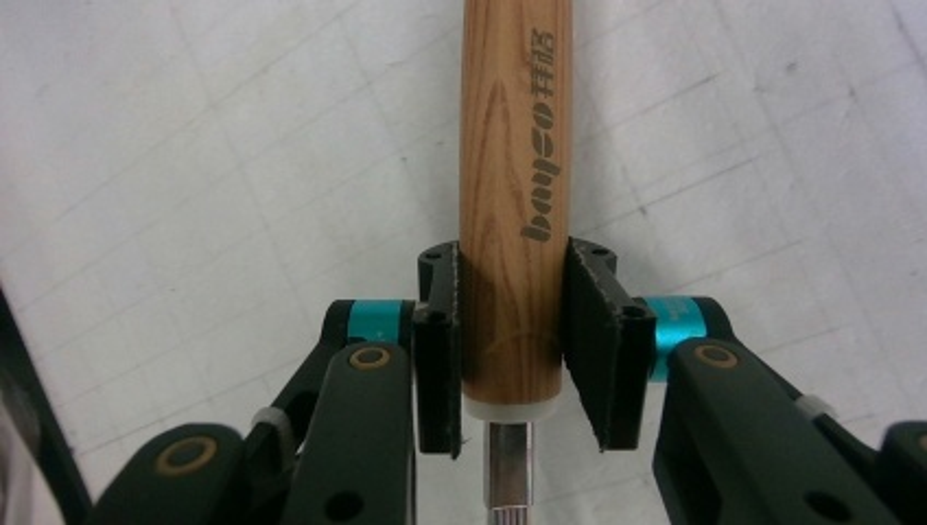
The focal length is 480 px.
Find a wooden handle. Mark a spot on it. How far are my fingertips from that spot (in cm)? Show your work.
Where the fingertips would meet: at (502, 289), depth ~ 11.2 cm
Wooden handle: at (517, 29), depth ~ 7.8 cm
Ahead = object depth - fingertip depth = 7.8 - 11.2 = -3.4 cm
Right of the fingertips ~ 0.0 cm
Down from the fingertips ~ -4.5 cm
Straight-line distance = sqrt(ahead**2 + right**2 + down**2) = sqrt((-3.4)**2 + 0.0**2 + (-4.5)**2) = 5.6 cm
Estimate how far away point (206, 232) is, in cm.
14.3
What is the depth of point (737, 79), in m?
0.10
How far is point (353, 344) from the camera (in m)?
0.07
